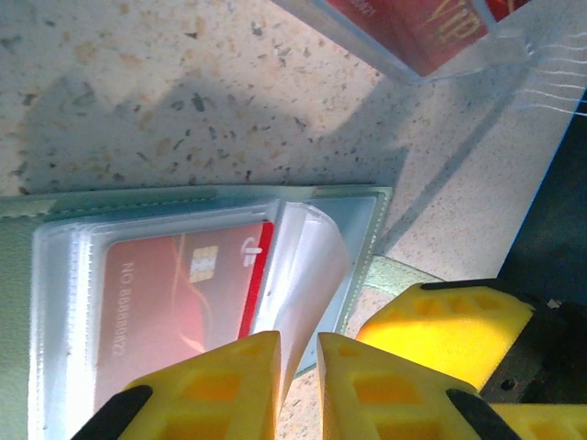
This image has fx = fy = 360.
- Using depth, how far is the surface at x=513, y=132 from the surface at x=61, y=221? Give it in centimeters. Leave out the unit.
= 35.2
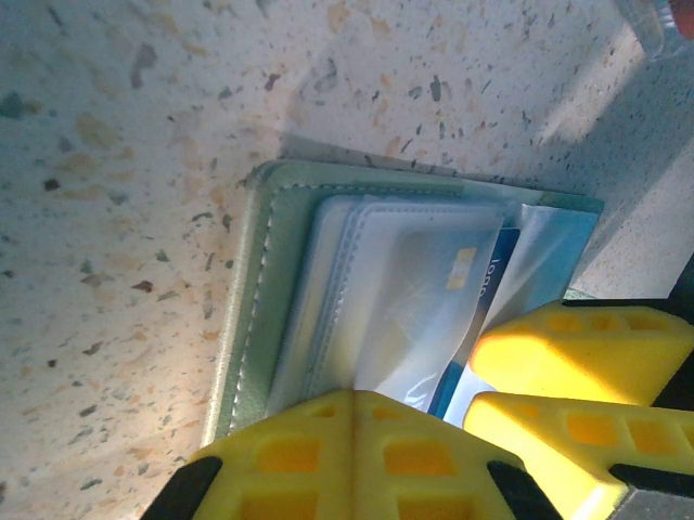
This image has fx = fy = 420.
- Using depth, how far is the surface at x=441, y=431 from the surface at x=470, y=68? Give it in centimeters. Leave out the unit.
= 7.1
